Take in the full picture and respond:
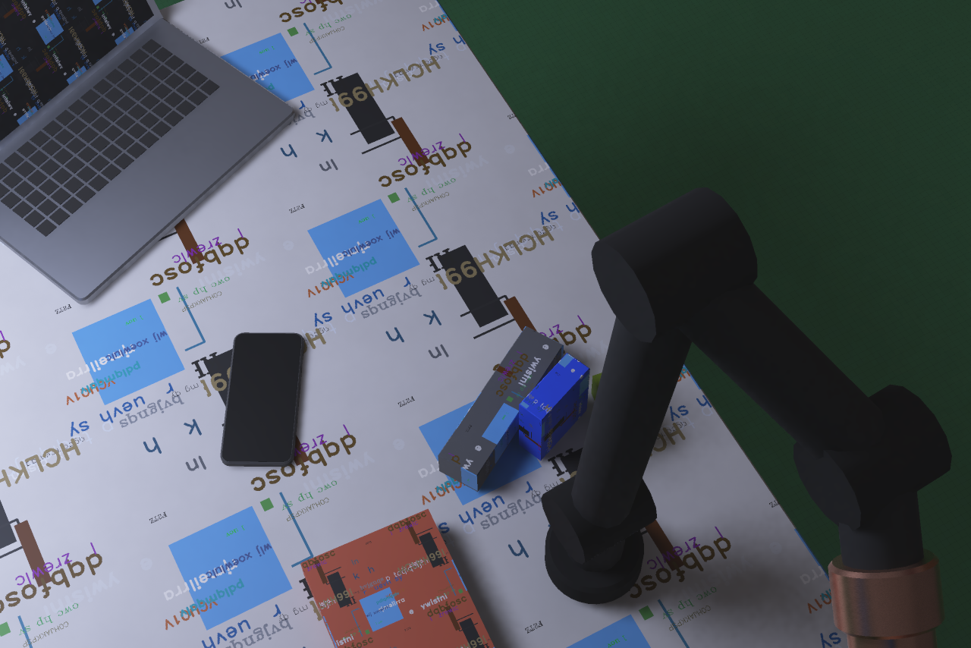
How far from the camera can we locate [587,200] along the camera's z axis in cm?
276.4

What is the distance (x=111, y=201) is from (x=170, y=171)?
7.1 centimetres

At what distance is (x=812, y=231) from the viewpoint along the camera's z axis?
2.723 metres

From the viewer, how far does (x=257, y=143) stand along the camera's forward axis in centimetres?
174.8

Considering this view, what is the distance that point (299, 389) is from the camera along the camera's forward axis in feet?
5.234

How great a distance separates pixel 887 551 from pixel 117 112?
3.504 ft

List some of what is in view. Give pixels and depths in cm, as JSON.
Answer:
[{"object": "laptop", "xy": [113, 133], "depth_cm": 175.7}]

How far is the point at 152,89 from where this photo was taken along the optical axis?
70.43 inches

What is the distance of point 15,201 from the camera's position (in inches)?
67.42

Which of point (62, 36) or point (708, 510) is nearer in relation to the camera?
point (708, 510)

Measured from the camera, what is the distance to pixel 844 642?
1.458 meters

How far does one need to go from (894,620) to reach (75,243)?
997 mm

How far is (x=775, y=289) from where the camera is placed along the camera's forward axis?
104.91 inches

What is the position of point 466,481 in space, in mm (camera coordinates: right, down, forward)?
(-19, 153, 1536)

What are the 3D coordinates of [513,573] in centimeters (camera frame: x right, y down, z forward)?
(2.6, 23.6, 149.8)

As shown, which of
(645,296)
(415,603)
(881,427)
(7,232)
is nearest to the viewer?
(645,296)

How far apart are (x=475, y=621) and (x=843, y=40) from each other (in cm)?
182.4

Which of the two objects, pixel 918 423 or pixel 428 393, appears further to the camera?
pixel 428 393
